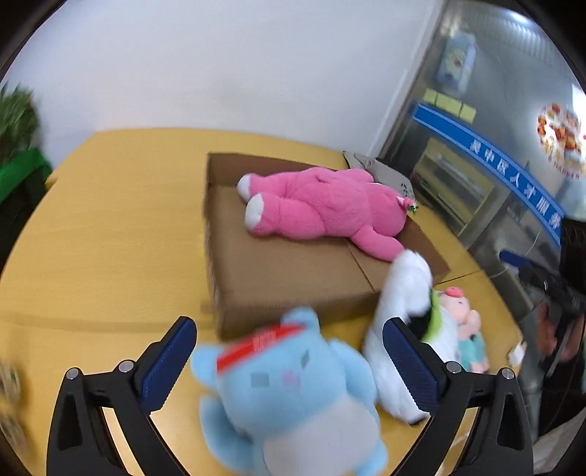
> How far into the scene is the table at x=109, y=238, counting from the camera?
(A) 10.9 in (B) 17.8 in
A
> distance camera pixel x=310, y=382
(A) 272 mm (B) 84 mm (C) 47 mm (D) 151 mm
D
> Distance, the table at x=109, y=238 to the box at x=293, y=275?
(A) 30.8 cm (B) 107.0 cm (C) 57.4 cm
A
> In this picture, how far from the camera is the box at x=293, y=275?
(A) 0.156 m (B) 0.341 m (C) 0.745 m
B
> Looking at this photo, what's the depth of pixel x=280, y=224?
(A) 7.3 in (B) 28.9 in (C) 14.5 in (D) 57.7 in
C
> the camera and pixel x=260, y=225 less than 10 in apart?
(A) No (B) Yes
A
